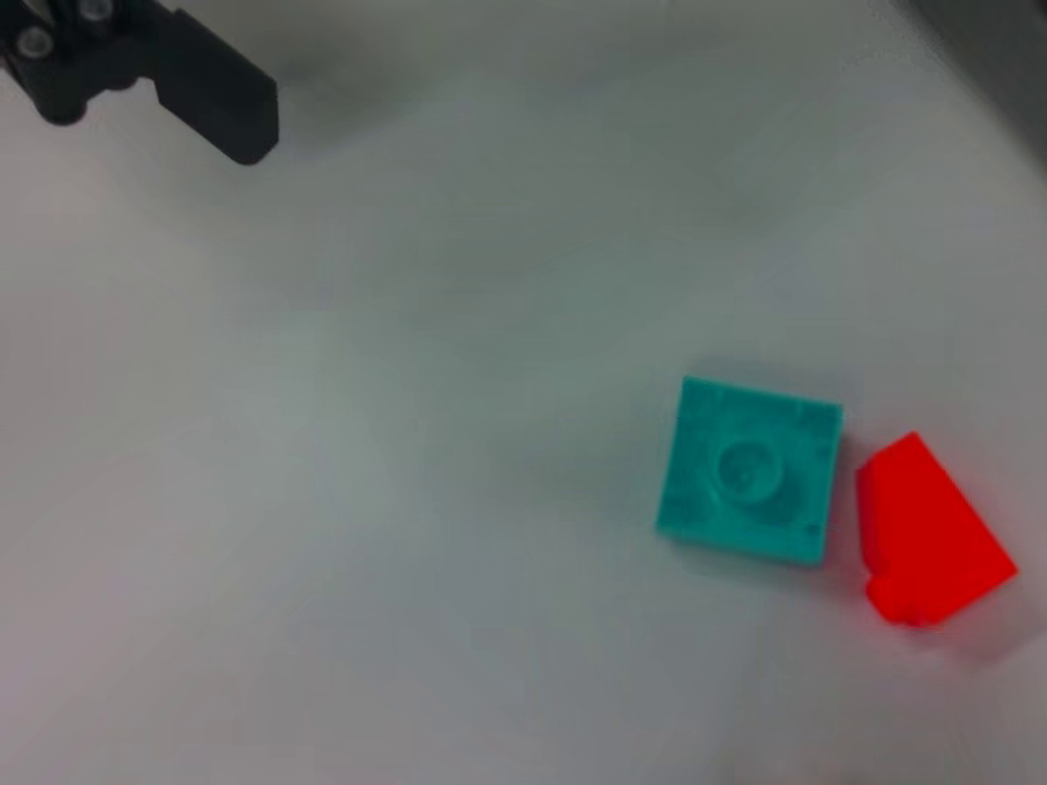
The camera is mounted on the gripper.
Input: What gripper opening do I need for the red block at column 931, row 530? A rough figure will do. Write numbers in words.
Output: one inch
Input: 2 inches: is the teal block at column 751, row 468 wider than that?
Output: nope
